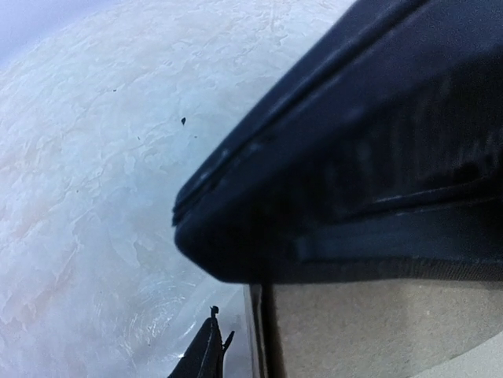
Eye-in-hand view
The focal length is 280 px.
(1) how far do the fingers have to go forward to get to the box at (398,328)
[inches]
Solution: 0.5 in
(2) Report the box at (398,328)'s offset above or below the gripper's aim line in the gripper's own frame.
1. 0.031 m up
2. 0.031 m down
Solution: 2.
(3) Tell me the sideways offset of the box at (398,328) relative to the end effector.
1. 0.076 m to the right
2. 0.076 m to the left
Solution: 1.
